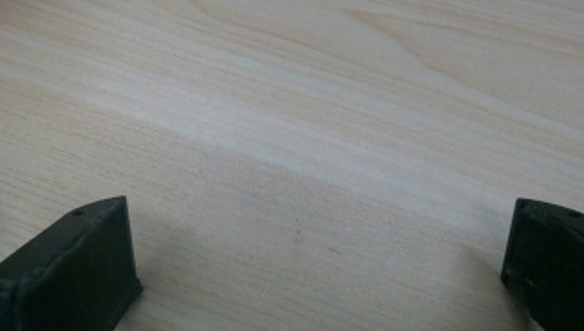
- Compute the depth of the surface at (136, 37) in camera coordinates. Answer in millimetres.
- It's 139 mm away.
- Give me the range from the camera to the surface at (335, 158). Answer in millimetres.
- I'd estimate 115 mm.
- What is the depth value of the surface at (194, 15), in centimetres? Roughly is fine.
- About 15 cm from the camera.
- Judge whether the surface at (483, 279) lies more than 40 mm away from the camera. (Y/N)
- Y
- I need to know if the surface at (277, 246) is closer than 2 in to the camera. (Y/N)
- N
